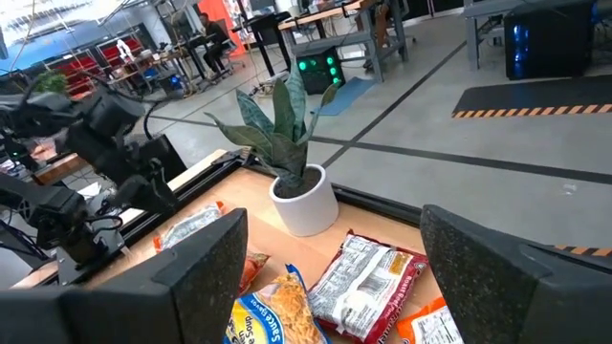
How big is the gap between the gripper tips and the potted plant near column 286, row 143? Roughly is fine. 0.31 metres.
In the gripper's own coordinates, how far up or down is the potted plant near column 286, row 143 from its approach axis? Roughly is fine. Down: 0.05 metres.
